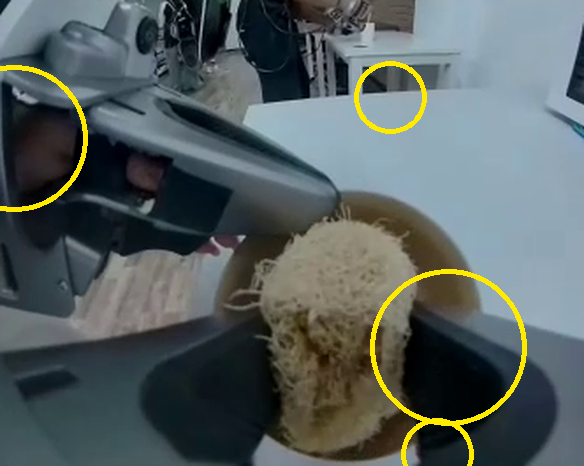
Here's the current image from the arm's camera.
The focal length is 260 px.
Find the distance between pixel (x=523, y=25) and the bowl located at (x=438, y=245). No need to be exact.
133 cm

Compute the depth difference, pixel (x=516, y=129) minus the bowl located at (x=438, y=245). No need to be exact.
22 cm

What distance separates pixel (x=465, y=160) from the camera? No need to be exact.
30 cm

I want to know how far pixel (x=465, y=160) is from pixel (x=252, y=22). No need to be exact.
107 cm

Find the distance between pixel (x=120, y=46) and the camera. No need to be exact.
9 cm

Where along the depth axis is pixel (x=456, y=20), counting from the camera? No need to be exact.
92 cm

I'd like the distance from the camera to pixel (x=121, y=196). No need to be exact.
9 cm

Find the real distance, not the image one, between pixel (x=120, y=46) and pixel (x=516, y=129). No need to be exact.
54 cm

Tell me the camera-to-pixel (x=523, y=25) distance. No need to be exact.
63 cm

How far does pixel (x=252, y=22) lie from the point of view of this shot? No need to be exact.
90 cm

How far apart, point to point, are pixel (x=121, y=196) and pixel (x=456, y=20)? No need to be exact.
163 cm

